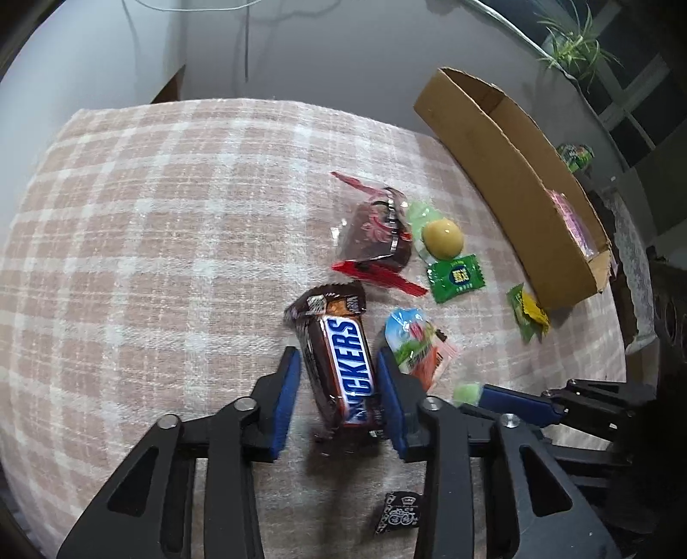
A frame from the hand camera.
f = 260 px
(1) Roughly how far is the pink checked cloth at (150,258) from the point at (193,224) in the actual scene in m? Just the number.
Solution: 0.031
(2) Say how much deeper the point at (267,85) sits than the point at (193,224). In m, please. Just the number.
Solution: 0.340
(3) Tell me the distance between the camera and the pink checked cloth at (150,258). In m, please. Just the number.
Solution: 0.115
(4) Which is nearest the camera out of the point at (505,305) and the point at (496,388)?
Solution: point at (496,388)
